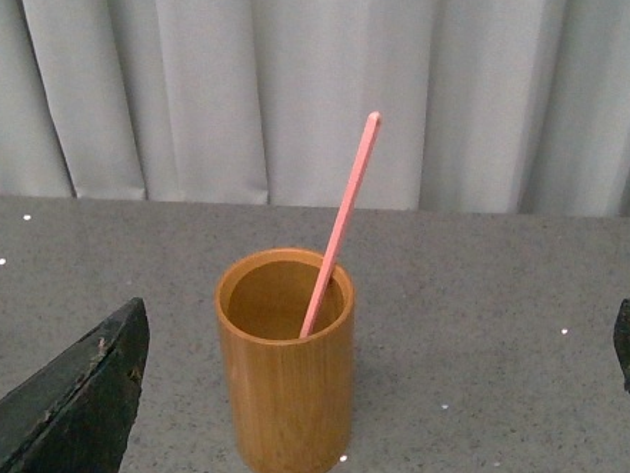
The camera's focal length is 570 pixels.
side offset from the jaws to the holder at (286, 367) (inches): left 1.1
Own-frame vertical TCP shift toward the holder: down
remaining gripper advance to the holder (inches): 5.5
